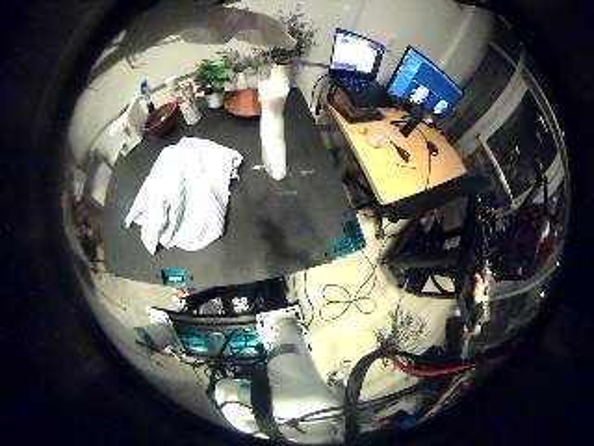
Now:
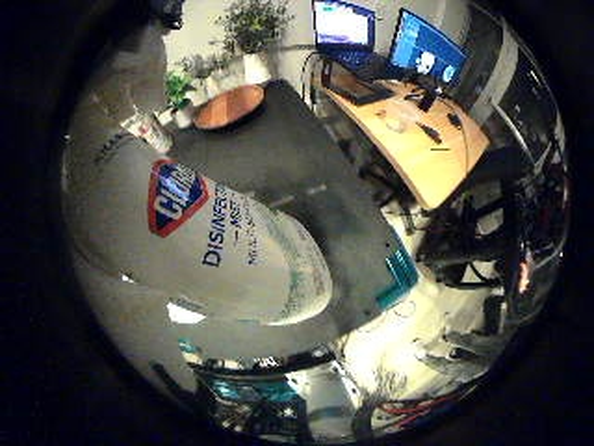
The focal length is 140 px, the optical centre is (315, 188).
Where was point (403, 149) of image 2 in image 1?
[374, 160]
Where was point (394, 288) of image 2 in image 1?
[347, 246]
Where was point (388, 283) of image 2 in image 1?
[342, 239]
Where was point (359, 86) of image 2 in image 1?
[356, 108]
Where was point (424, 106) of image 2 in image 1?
[405, 131]
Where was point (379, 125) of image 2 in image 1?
[360, 139]
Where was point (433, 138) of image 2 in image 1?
[403, 157]
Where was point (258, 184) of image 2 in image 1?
hidden
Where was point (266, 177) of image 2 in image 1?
hidden
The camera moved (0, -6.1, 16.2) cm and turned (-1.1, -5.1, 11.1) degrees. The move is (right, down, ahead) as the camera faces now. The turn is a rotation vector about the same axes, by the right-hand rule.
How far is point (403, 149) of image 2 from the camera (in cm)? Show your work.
Same point in image 1: (374, 160)
Lens distortion: too large to triangulate
Depth by eye ≈ 38.0 cm
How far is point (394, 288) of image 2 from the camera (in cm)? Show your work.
Same point in image 1: (347, 246)
Lens distortion: too large to triangulate
Depth by eye ≈ 20.4 cm
